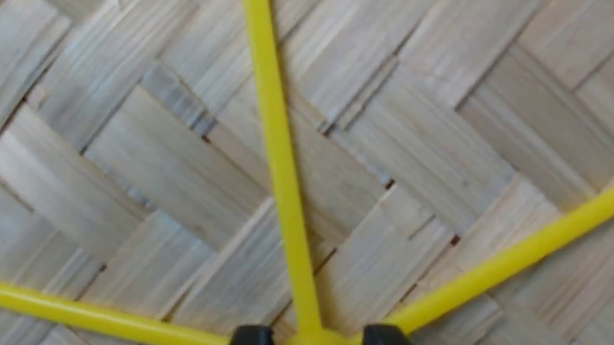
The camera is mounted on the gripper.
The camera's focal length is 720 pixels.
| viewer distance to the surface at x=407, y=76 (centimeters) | 12.0 |
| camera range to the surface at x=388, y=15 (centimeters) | 12.1 |
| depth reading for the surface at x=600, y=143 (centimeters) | 12.3 |
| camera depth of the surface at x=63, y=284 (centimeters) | 12.3 |
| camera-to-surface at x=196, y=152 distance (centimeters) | 12.0 |
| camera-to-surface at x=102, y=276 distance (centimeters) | 12.2 |
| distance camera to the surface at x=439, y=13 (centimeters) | 12.1 |
